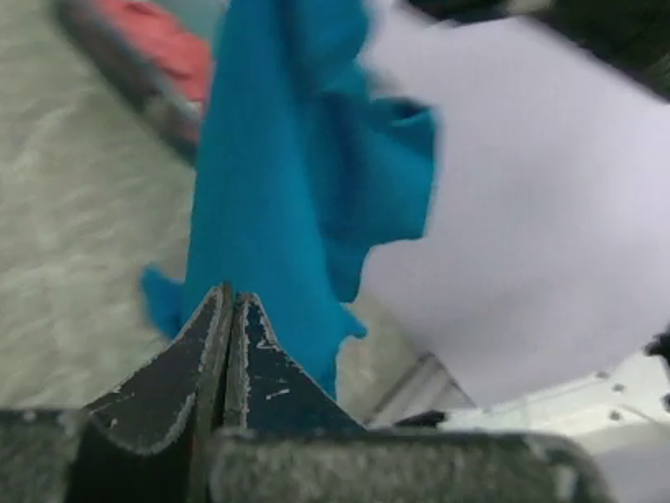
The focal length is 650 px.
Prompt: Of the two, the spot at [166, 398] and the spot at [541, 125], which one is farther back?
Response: the spot at [541, 125]

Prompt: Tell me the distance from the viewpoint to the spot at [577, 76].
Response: 0.753 meters

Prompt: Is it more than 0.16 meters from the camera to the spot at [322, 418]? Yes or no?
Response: no

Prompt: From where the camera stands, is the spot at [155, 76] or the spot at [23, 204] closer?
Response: the spot at [23, 204]

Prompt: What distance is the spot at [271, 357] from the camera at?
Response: 0.102 meters

